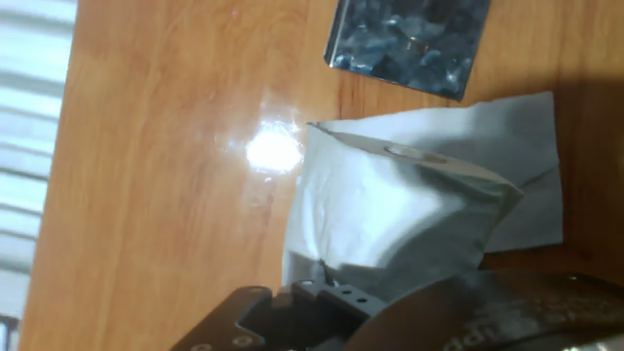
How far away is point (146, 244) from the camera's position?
32.4cm

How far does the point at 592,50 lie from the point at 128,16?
12.94 inches

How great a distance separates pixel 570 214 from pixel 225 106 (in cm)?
25.8

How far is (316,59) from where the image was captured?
315mm

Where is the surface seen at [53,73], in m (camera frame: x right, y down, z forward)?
(-0.193, -0.076, 0.323)

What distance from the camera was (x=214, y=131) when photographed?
319 mm

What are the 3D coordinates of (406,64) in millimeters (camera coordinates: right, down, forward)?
(61, -78, 307)

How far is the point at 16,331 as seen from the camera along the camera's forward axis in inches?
12.97

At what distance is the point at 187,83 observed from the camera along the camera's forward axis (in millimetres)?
318

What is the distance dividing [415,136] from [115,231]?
229mm

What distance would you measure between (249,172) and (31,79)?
0.569ft

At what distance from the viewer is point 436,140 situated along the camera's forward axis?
31.2 centimetres

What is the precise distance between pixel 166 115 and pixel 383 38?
0.539 ft

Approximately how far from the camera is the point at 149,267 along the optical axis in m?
0.324

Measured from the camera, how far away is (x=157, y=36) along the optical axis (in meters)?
0.318

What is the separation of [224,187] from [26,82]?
16.5 cm

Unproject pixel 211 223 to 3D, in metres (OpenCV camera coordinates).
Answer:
(-0.078, 0.034, 0.322)

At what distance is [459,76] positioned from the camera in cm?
30.6
